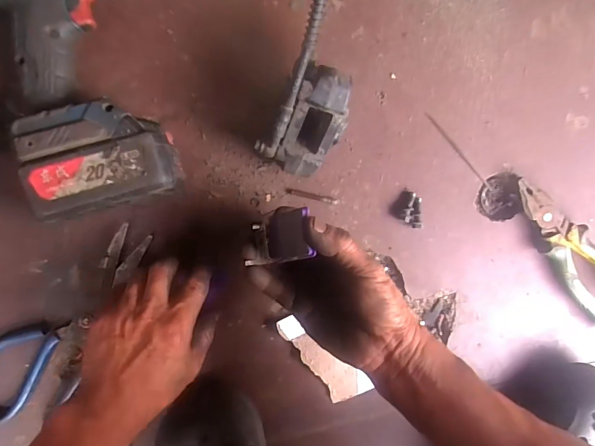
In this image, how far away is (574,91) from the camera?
16.11 inches

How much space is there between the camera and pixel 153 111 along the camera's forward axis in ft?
1.195

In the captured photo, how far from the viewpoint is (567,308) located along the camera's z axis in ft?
1.390

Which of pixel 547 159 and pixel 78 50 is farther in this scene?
pixel 547 159

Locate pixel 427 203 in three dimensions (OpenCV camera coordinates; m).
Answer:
(0.134, -0.020, 0.402)

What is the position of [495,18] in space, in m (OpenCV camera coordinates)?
(0.198, -0.204, 0.390)

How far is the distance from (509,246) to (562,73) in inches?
7.40

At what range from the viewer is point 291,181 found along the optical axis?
15.15 inches

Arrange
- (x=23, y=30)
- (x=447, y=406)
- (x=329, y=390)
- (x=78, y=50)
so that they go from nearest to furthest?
(x=447, y=406), (x=23, y=30), (x=78, y=50), (x=329, y=390)

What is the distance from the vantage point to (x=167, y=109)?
366mm

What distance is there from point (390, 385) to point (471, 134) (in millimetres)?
261

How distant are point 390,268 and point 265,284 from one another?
0.516ft

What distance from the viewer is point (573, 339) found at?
434 millimetres

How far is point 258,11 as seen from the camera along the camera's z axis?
36.8 centimetres

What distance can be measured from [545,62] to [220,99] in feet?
1.092

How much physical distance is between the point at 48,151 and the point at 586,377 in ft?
1.803

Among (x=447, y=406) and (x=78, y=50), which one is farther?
(x=78, y=50)

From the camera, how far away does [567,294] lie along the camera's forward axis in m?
0.417

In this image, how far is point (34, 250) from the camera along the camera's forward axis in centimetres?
36.6

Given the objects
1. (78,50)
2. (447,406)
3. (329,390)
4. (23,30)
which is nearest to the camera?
(447,406)

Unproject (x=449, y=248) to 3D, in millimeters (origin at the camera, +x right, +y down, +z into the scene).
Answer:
(159, 26, 409)

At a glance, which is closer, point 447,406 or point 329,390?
point 447,406

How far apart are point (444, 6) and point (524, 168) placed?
184 mm
